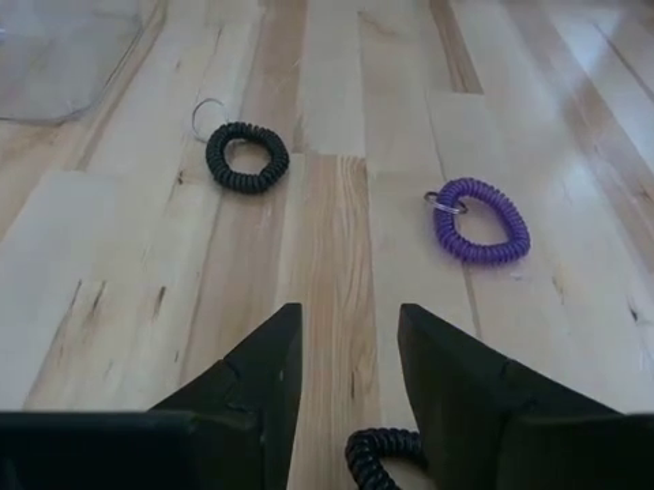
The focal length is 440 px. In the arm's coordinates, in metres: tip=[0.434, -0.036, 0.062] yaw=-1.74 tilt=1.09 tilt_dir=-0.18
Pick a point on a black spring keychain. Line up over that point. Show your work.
Black spring keychain: pixel (387, 456)
Going straight down, the gripper lands at: (339, 429)
Error right in the picture ≈ 0.016 m
Error up in the picture ≈ -0.010 m
Picture right, in the arm's axes = (cos(yaw), sin(yaw)) = (cos(-1.74), sin(-1.74)) = (-0.168, -0.986)
Picture up, in the arm's axes = (-sin(yaw), cos(yaw)) = (0.986, -0.168)
Move = error right * picture right + error up * picture up = 0.016 * (-0.168, -0.986) + (-0.010) * (0.986, -0.168) = (-0.013, -0.014) m
Goal = tip + move = (0.434, -0.036) + (-0.013, -0.014) = (0.421, -0.050) m
Distance to move = sqrt((-0.013)^2 + (-0.014)^2) = 0.019 m
Lined up before the move (within 0.02 m)? 0.019 < 0.02, so yes
